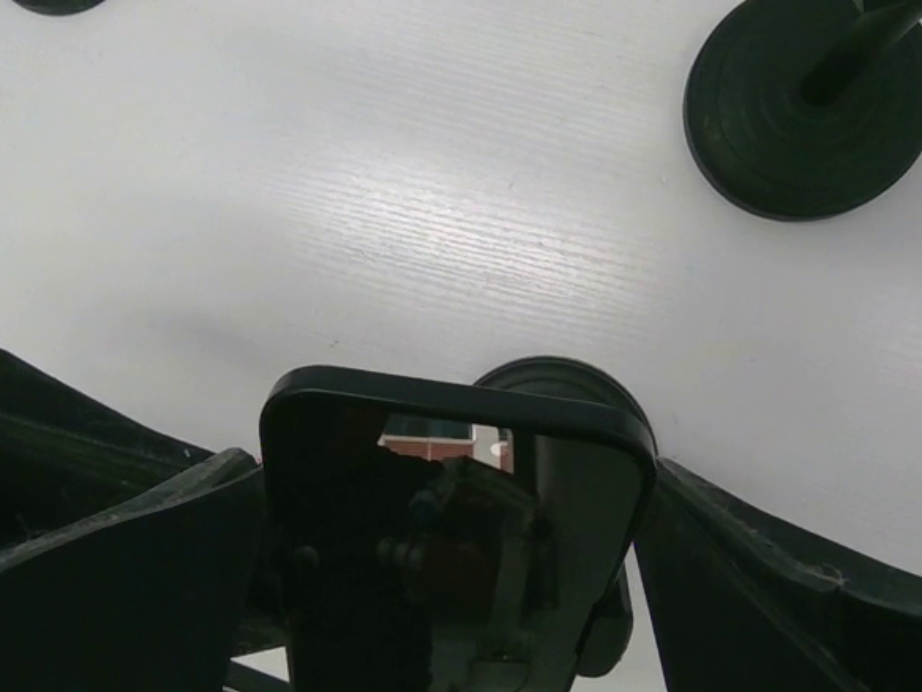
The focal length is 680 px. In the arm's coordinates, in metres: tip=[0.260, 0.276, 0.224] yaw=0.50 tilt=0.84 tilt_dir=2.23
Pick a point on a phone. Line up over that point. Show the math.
Phone: pixel (458, 493)
Going straight down, the gripper lands at: (444, 459)
Gap right in the picture ≈ 0.007 m
Gap up in the picture ≈ -0.002 m
Picture right, in the arm's axes = (cos(yaw), sin(yaw)) = (cos(0.50), sin(0.50)) = (0.878, 0.479)
Picture up, in the arm's axes = (-sin(yaw), cos(yaw)) = (-0.479, 0.878)
Move = gap right * picture right + gap up * picture up = 0.007 * (0.878, 0.479) + (-0.002) * (-0.479, 0.878) = (0.007, 0.002) m
Target = tip + move = (0.260, 0.276) + (0.007, 0.002) = (0.267, 0.278) m
Distance to move = sqrt(0.007^2 + 0.002^2) = 0.007 m
Lined up before moving (within 0.02 m)? 0.007 < 0.02, so yes
